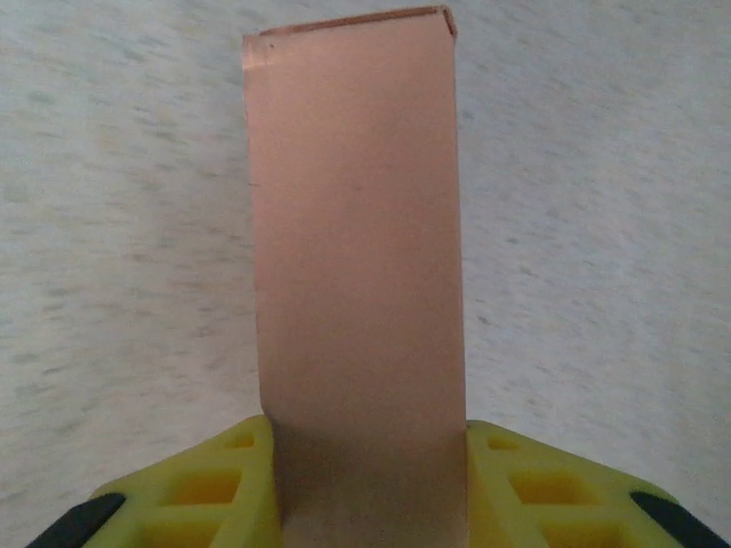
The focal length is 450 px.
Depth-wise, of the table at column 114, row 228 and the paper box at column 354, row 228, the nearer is the paper box.
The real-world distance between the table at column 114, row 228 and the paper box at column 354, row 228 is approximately 5.0 in.
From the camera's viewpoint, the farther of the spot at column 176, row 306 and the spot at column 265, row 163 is the spot at column 176, row 306.
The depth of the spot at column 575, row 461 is 2.8 in.
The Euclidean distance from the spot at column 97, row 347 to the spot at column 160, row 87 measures 4.1 in.
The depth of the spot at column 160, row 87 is 6.7 in.
